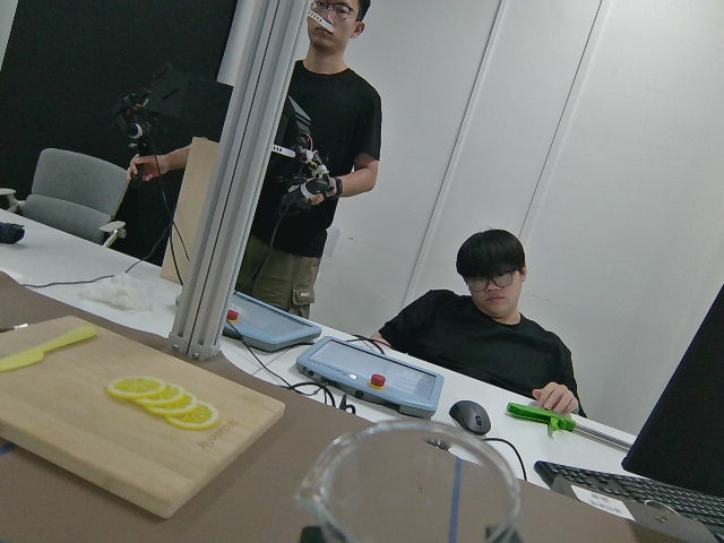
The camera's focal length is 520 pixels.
> What's the distance to point (608, 372) from the camera position?
a. 505 cm
b. 248 cm
c. 2088 cm
d. 1026 cm
b. 248 cm
> How far away does point (403, 413) sit from the point where this was shot?
a. 101 cm
b. 54 cm
a. 101 cm
> Depth to point (508, 34), please.
a. 171 cm
b. 241 cm
b. 241 cm
> Compared with point (431, 362), is point (610, 454) farther from the camera?
a. No
b. Yes
a. No
> Find the depth of point (497, 200).
a. 249 cm
b. 398 cm
c. 156 cm
d. 97 cm
a. 249 cm
